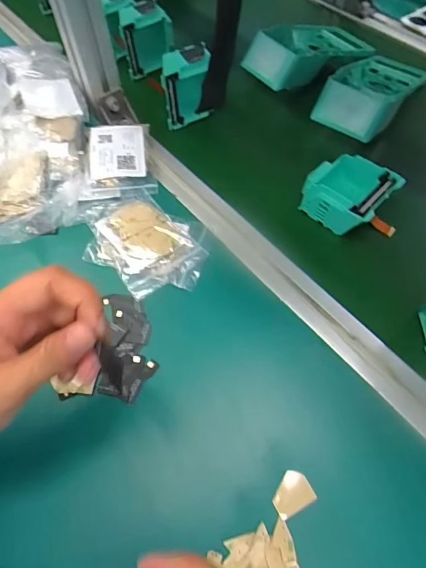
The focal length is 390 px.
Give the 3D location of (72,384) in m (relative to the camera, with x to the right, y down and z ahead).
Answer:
(-0.115, 0.082, 0.317)

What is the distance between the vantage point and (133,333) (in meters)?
0.344

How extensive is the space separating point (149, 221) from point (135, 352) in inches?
5.00

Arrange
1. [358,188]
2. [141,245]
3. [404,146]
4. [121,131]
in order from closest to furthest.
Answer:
[141,245] → [358,188] → [121,131] → [404,146]

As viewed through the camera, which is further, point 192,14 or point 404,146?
point 192,14

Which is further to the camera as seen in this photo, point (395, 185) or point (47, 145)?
point (47, 145)

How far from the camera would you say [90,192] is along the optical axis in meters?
0.416

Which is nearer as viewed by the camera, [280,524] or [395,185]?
[280,524]

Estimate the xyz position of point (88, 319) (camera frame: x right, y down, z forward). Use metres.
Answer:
(-0.068, 0.019, 0.210)

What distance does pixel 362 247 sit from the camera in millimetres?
410

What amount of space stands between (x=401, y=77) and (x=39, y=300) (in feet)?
1.757

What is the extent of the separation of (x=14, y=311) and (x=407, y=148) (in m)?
0.511

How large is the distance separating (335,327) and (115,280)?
0.695 feet

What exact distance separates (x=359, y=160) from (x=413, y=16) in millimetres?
369

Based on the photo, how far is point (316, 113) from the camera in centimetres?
45.7

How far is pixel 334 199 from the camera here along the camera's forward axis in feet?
1.233

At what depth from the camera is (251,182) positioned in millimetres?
466

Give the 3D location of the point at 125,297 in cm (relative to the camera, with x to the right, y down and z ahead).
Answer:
(-8.2, 1.3, 36.2)

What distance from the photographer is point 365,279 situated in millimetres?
403

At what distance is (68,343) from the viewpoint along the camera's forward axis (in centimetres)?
21.2

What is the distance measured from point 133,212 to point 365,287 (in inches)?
9.82

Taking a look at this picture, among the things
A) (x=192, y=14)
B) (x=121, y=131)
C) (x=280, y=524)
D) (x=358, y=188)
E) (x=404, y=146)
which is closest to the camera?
(x=280, y=524)

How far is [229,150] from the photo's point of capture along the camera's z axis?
1.593 feet
